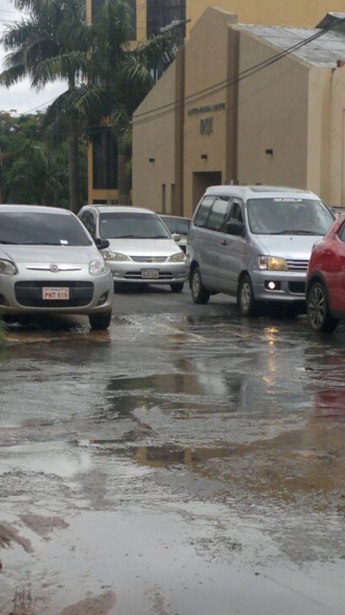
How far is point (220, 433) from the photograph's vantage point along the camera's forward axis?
29.3 feet

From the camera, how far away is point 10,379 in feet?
38.7

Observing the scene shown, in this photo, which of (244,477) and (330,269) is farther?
(330,269)

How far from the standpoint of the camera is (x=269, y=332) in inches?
665

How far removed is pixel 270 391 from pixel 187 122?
128 ft

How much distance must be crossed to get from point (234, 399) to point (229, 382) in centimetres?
108

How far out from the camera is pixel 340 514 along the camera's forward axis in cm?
652

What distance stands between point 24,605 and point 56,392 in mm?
6007

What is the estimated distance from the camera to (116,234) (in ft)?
84.3

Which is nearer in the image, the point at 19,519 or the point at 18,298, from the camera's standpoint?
the point at 19,519

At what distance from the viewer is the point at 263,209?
20296mm

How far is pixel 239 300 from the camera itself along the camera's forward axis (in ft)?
64.4

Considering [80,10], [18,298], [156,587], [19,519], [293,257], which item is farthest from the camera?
[80,10]

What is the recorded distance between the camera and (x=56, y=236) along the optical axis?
17595 mm

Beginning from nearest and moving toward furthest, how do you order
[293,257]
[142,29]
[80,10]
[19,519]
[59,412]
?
[19,519] < [59,412] < [293,257] < [80,10] < [142,29]

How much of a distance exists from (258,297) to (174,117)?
3170 cm

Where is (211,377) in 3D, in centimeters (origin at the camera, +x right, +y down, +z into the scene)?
(37, 67, 1206)

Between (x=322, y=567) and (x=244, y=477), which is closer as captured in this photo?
(x=322, y=567)

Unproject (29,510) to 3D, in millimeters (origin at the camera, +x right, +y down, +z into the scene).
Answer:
(-749, 1066, 6555)

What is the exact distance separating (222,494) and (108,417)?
2.79 m

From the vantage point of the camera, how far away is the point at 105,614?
489 centimetres

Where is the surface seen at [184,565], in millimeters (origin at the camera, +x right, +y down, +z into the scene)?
(52, 1147, 5537)

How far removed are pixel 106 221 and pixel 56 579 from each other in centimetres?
2088
